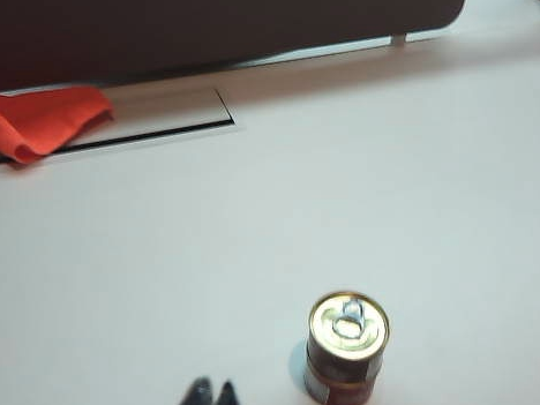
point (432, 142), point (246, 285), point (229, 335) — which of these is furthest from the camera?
point (432, 142)

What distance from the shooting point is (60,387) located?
394 mm

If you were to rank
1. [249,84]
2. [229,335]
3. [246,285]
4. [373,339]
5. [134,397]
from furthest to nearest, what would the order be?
[249,84], [246,285], [229,335], [134,397], [373,339]

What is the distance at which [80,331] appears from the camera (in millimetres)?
430

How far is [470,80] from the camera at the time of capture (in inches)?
29.88

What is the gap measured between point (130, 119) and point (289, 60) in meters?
0.267

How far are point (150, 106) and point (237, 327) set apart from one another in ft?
1.186

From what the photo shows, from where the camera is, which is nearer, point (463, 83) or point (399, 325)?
point (399, 325)

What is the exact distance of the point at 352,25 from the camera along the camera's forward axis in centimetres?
76.8

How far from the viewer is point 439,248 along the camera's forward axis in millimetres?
509

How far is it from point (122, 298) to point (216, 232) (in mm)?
110

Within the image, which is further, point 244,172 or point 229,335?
point 244,172

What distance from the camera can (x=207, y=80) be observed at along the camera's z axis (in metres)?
0.738

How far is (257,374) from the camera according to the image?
0.406 metres

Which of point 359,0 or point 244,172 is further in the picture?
point 359,0

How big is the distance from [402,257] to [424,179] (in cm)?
12.8

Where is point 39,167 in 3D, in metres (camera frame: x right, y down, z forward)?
(-0.256, -0.039, 0.583)

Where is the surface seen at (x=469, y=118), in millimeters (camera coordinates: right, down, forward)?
(259, -110, 684)

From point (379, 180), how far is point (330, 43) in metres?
0.288

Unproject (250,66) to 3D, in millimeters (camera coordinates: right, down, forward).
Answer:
(-28, -203, 774)

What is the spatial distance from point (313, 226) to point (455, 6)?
19.33 inches

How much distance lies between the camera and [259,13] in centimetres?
70.2

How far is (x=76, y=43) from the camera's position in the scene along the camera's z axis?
0.651 metres
